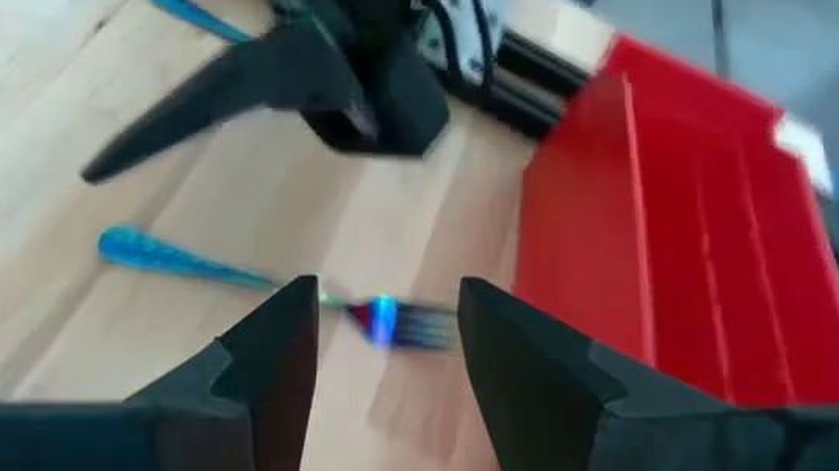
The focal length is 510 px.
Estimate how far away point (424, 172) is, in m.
0.305
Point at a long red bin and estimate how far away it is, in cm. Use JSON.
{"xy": [676, 260], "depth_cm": 28.9}
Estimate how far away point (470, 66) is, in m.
0.332
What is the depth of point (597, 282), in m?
0.205
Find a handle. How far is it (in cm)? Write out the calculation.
Pixel: (130, 248)
Edges: (100, 237), (250, 287)
Size in the image = sqrt((250 - 100)^2 + (287 - 237)^2) = 158 px
Real size: about 7.1 cm
Depth = focal length * real size / size in the image = 510 * 7.1 / 158 = 22.9 cm
